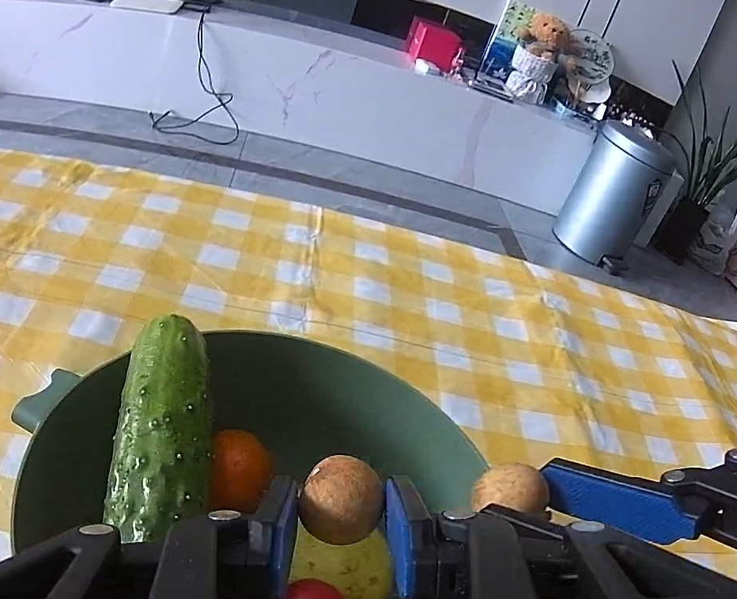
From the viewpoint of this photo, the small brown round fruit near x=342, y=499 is 14.0 centimeters away.
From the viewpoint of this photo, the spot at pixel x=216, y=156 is 146.8 centimeters away.
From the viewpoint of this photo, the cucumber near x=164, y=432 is 18.7 centimeters away.
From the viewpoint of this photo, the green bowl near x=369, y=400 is 28.1 centimeters away.
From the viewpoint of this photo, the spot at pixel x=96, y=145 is 134.3 centimeters away.
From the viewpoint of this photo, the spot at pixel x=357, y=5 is 170.7 centimeters away.
